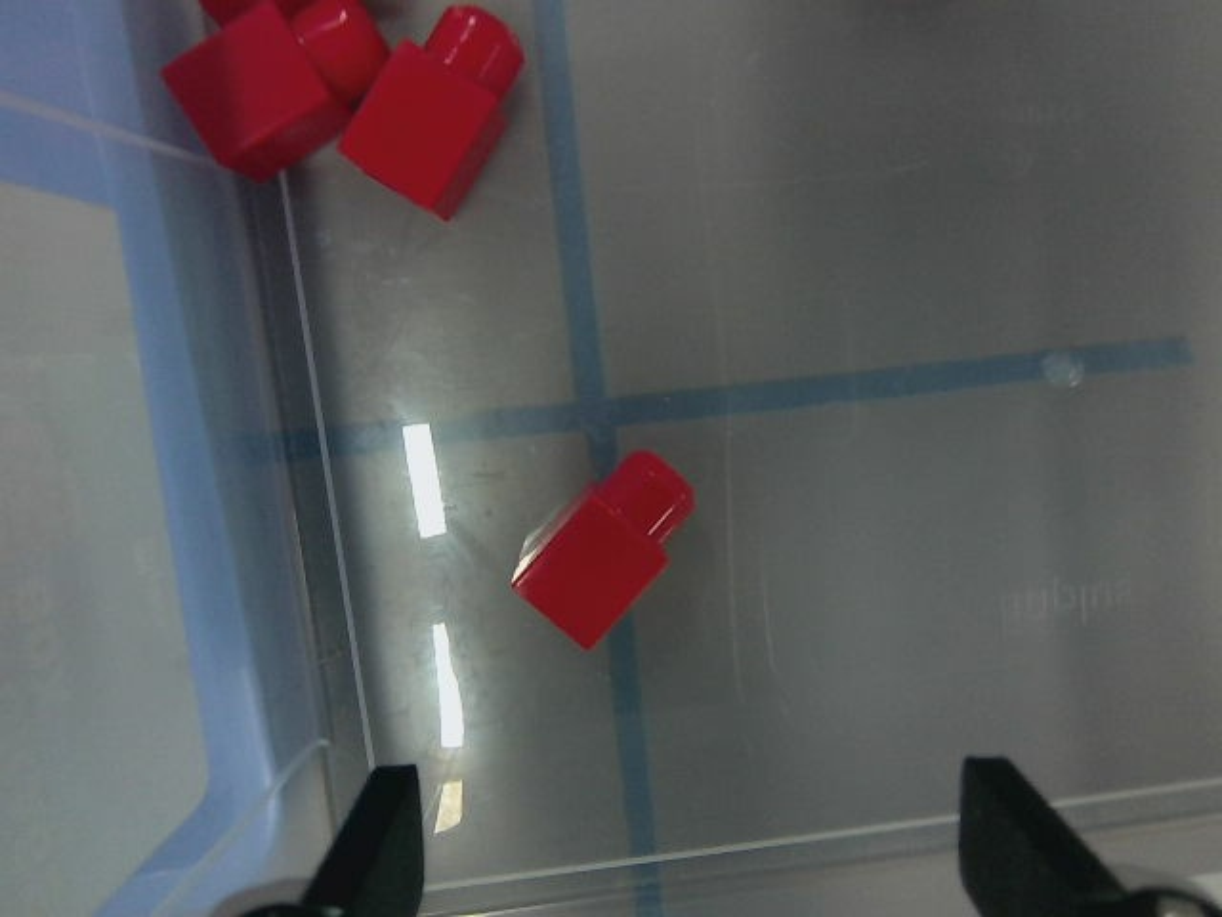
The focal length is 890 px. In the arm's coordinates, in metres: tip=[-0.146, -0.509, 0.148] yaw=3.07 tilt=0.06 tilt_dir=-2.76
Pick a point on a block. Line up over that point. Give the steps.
Block: at (602, 554)
Where the gripper would land: (635, 596)
Error right in the image ≈ -0.012 m
Error up in the image ≈ 0.022 m
Image right, in the arm's axes = (cos(yaw), sin(yaw)) = (cos(3.07), sin(3.07)) = (-0.997, 0.072)
Image up, in the arm's axes = (-sin(yaw), cos(yaw)) = (-0.072, -0.997)
Move = error right × image right + error up × image up = -0.012 × (-0.997, 0.072) + 0.022 × (-0.072, -0.997) = (0.010, -0.023) m
Target = tip + move = (-0.146, -0.509) + (0.010, -0.023) = (-0.136, -0.532) m
Distance to move = √(0.010² + (-0.023)²) = 0.025 m
Already lined up (within 0.02 m)? 0.025 ≥ 0.02, so no
